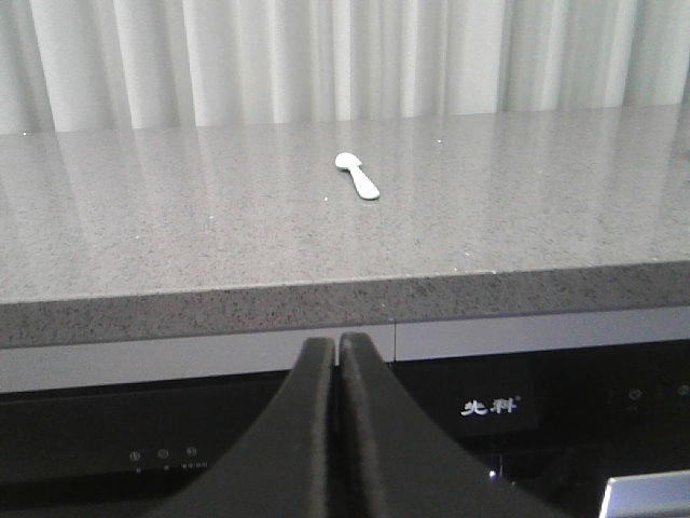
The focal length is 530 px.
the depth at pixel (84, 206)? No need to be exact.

0.58 m

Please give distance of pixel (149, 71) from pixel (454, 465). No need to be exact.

1.02 m

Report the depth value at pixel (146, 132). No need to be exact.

0.97 m

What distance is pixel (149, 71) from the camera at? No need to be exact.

0.97 m

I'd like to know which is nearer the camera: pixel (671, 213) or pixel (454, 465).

pixel (454, 465)

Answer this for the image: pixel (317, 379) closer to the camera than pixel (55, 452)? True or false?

true

